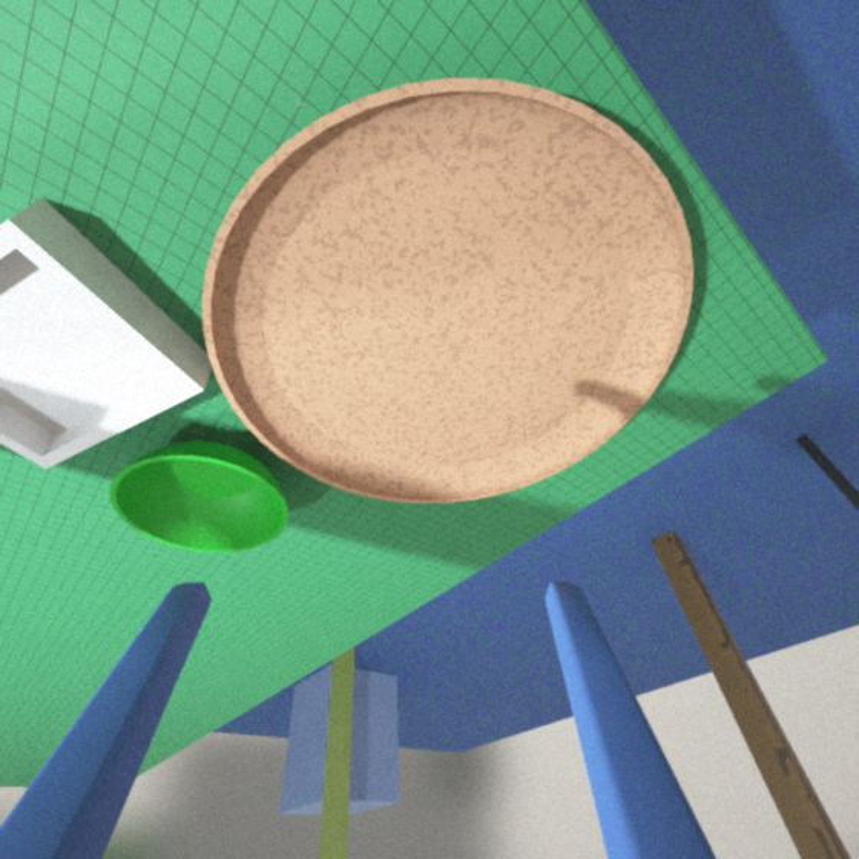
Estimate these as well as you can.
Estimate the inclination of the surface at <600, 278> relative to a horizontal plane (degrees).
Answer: 0 degrees.
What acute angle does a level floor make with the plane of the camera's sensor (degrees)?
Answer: 45 degrees.
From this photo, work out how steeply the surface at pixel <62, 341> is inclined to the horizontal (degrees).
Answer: 0 degrees.
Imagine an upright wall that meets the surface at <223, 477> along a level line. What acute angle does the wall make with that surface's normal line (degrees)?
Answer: 0 degrees.
